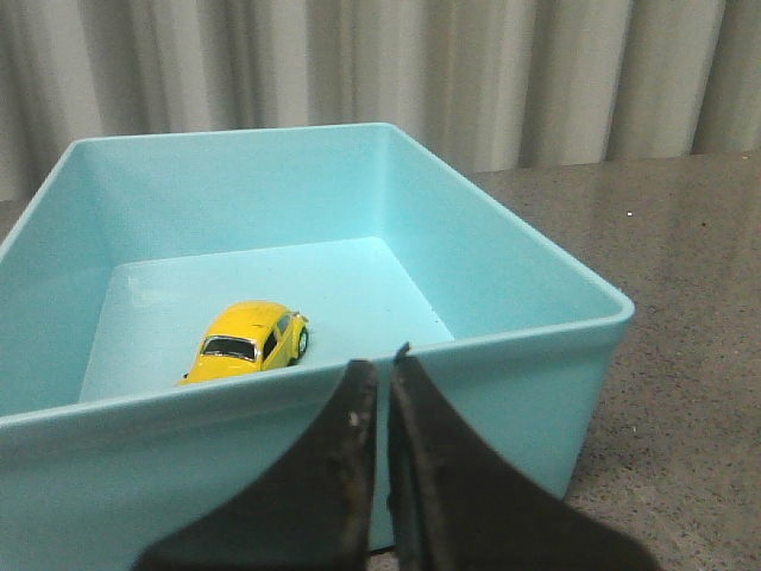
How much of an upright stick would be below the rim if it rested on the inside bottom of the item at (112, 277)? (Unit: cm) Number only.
10

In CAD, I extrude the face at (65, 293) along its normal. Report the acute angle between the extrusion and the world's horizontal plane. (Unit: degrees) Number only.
3

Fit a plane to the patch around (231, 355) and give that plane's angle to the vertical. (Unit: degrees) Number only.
64

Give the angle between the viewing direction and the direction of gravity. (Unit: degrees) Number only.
61

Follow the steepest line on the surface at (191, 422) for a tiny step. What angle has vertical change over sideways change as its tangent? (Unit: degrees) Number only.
87

